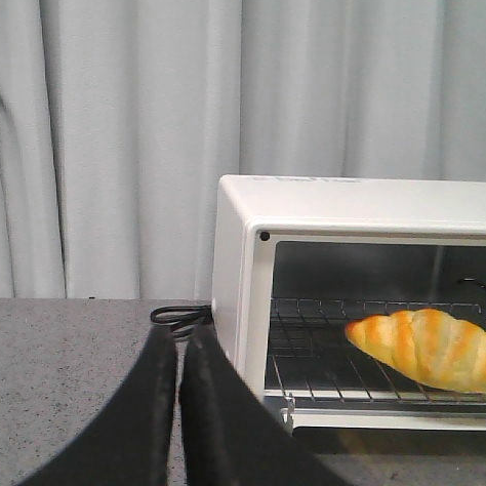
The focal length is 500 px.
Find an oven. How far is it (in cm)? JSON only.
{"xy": [405, 235], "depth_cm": 40.0}
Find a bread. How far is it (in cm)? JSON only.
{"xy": [438, 350], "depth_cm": 39.9}
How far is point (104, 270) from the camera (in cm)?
72.4
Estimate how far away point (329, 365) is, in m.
0.525
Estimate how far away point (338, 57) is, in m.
0.682
